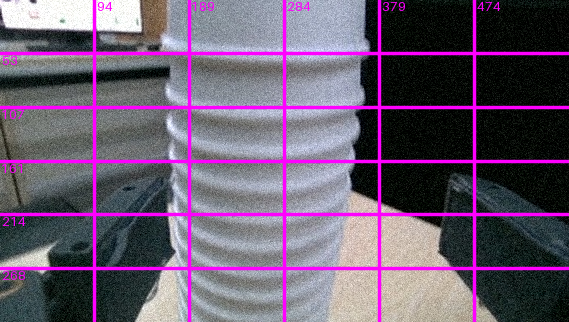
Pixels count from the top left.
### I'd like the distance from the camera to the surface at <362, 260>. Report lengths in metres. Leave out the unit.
0.473

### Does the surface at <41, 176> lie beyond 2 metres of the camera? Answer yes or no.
no

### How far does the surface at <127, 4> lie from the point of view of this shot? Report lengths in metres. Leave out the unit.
1.657

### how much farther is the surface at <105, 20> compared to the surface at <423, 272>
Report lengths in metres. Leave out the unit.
1.160

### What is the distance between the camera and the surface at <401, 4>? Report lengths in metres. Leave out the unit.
1.099

